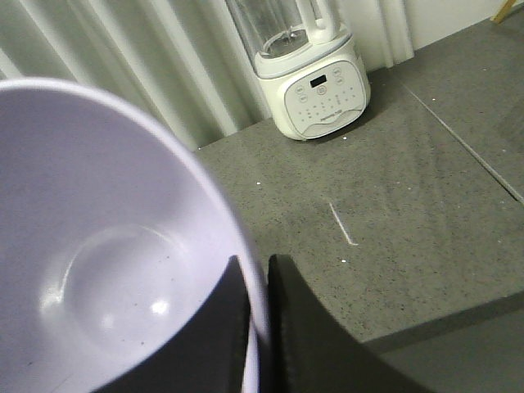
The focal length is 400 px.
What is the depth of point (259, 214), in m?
0.75
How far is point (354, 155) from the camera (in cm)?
70.9
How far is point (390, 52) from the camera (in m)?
0.94
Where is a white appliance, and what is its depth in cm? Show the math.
Location: (304, 56)
Edges: (257, 75), (352, 36)
Size in pixels = sqrt((352 - 257)^2 + (75 - 36)^2) = 103 px
Real size ≈ 19.1 cm
Depth = focal length * real size / size in pixels = 400 * 19.1 / 103 = 74.2 cm
